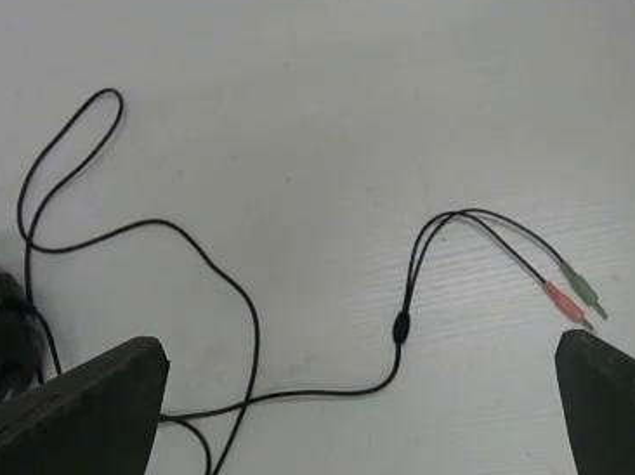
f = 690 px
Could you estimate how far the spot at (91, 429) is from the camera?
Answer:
The depth is 11.6 centimetres.
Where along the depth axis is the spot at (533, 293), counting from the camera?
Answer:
Somewhere near 45.7 centimetres.
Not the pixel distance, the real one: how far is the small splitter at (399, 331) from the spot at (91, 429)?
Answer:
Roughly 36.4 centimetres in a straight line.
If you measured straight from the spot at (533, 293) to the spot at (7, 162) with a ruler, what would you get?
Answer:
About 42.1 centimetres.
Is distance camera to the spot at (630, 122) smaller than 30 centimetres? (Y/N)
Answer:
N
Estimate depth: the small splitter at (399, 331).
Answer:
It's 46.5 centimetres away.
